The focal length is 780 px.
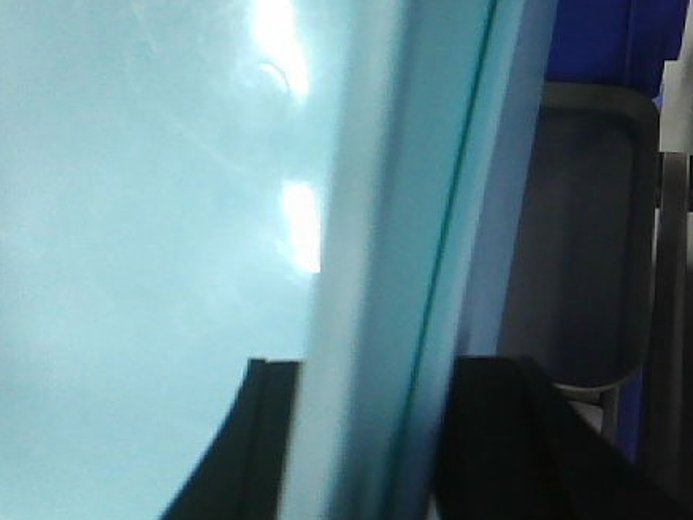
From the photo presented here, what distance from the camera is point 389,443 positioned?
0.282ft

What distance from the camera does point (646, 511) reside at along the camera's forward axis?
0.075 meters

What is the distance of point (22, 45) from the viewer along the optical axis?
199mm

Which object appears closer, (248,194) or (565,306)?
(248,194)

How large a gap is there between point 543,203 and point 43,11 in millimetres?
335

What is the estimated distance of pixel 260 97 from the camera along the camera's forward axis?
0.590 ft

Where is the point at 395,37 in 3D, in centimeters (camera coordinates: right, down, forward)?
(0.4, -2.0, 7.0)

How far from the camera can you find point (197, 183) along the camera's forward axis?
0.617 ft

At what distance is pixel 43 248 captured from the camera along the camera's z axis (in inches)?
8.08

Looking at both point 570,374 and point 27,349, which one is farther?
point 570,374

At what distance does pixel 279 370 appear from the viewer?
10.3cm

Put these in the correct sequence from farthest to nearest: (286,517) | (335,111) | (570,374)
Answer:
(570,374) > (335,111) > (286,517)

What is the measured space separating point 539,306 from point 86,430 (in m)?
0.279

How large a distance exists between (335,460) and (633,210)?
0.422 metres

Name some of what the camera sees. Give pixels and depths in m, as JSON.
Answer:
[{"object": "grey tray", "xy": [592, 241], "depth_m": 0.447}]

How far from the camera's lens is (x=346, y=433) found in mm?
78

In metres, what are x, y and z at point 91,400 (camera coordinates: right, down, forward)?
(-0.065, 0.035, 0.208)

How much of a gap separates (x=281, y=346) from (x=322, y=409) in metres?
0.114
